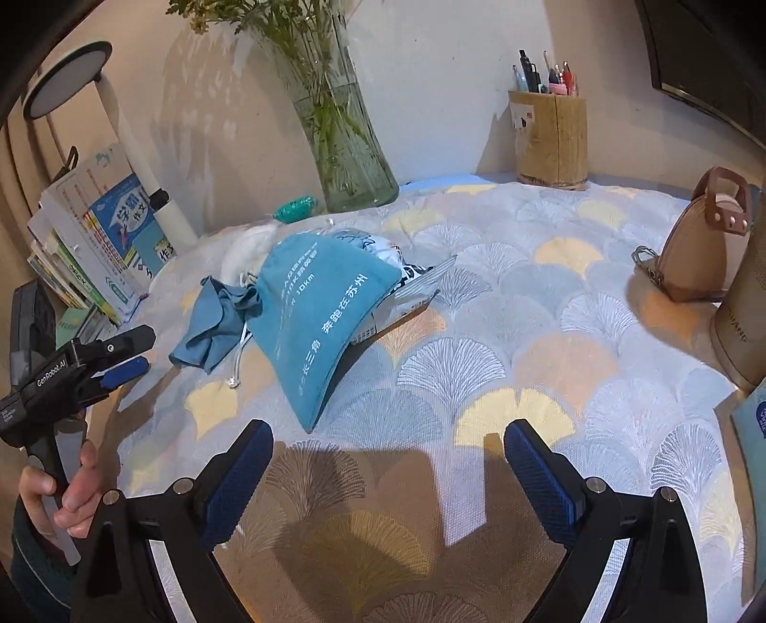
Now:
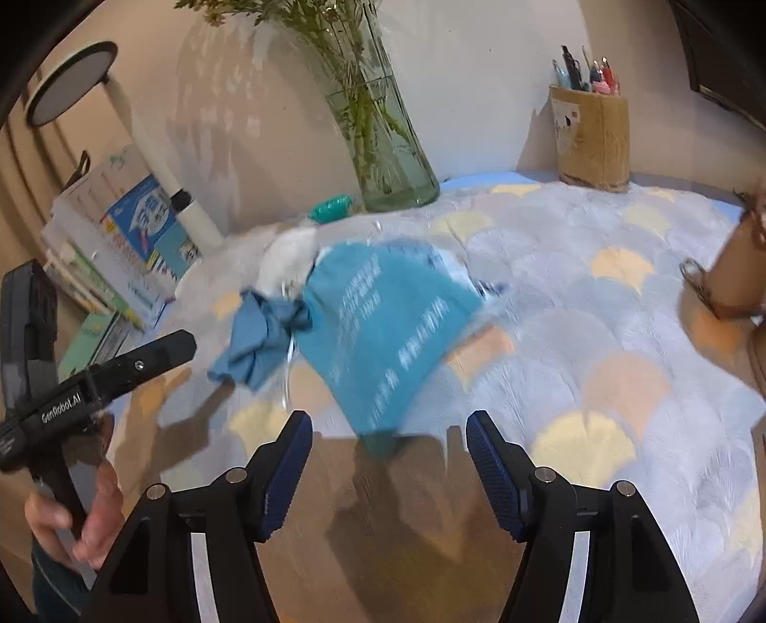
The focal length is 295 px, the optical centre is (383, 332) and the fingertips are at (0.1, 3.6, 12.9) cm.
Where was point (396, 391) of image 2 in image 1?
[318, 355]
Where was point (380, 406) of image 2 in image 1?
[306, 373]
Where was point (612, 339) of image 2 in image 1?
[551, 320]
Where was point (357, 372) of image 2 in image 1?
[291, 346]
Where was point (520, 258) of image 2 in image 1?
[464, 249]
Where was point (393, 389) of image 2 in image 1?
[316, 354]
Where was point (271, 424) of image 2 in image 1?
[220, 399]
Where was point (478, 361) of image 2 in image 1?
[410, 340]
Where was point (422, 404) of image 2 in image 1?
[352, 379]
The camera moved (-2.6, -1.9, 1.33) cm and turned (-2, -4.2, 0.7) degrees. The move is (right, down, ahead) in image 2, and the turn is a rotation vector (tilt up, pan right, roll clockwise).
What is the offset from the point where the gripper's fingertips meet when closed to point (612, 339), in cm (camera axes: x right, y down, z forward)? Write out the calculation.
Same point in image 1: (551, 320)
Lens distortion: too large to triangulate
Estimated depth ~ 15.2 cm
Right of the camera ~ 15.1 cm
Down from the camera ~ 0.5 cm
Offset = (right, down, depth) - fingertips = (15.1, 0.5, 15.2) - (0.1, 3.6, 12.9) = (15.0, -3.1, 2.3) cm
Is that point where the fingertips would close? no
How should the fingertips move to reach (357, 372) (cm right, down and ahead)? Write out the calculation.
Same point in image 1: (291, 346)
Lens distortion: small
Corrected for the turn = (291, 346) rotated by (2, 4.2, -0.7) degrees = (314, 336)
Shift in x = 314 - 357 = -43 px
Pixels from centre = 314 - 383 = -69 px
Depth = (focal length * move right - pixels from centre * move ahead) / shift = (295 * (-2.6) - (-69) * 1.33) / (-43) = (-767 - (-91.77)) / (-43) = -675.23 / (-43) = 15.7 cm
Right of the camera = (x - centre x) * depth / focal length = (357 - 383) * 15.7 / 295 = -1.4 cm
Down from the camera = (y - centre y) * depth / focal length = (372 - 332) * 15.7 / 295 = 2.1 cm
Offset = (right, down, depth) - fingertips = (-1.4, 2.1, 15.7) - (0.1, 3.6, 12.9) = (-1.5, -1.5, 2.8) cm
Is that point where the fingertips would close? no
